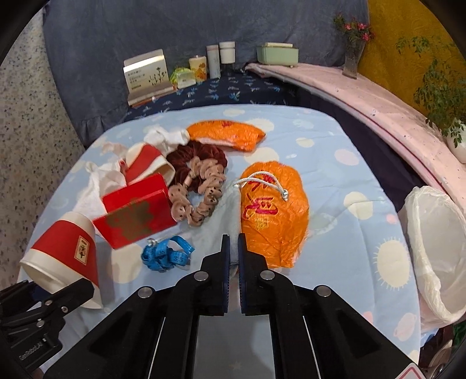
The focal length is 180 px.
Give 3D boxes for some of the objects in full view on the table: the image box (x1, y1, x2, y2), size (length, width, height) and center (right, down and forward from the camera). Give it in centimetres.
blue measuring tape: [141, 236, 195, 272]; [5.4, 2.4, 2.5]; [-6.3, 6.4, 15.9] cm
red box: [93, 174, 176, 249]; [9.2, 5.2, 5.1]; [-11.2, 2.4, 18.4] cm

